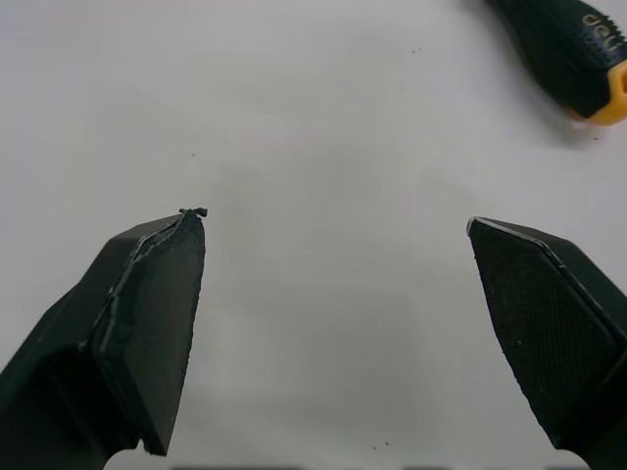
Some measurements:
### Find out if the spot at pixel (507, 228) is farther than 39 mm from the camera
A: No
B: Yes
B

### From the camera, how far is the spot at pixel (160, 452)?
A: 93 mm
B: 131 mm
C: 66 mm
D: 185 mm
C

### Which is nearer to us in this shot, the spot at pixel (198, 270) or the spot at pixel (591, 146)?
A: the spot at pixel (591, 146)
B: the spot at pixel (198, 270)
B

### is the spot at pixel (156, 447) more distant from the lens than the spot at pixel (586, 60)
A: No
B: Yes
A

